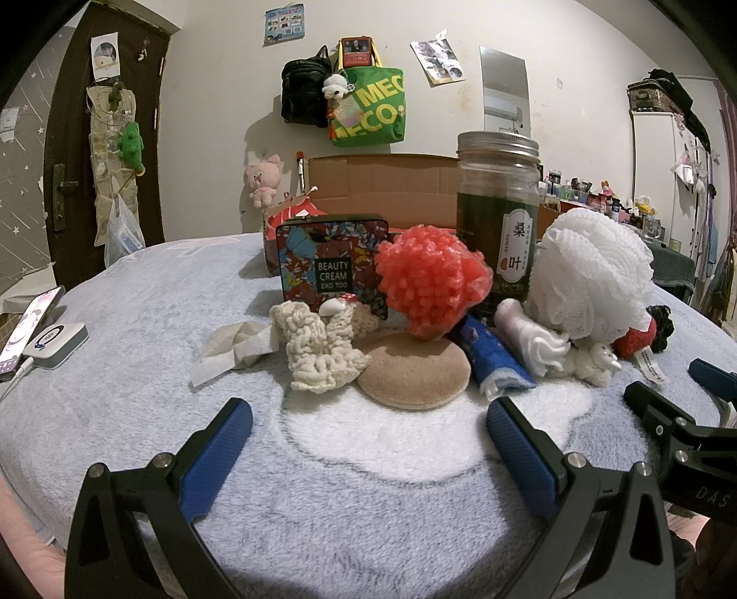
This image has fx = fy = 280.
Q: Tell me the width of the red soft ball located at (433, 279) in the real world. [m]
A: The red soft ball located at (433, 279) is approximately 0.044 metres in width.
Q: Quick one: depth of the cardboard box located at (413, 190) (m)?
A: In this image, the depth of the cardboard box located at (413, 190) is roughly 0.462 metres.
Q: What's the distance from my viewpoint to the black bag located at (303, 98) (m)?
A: The camera is separated from the black bag located at (303, 98) by 0.879 metres.
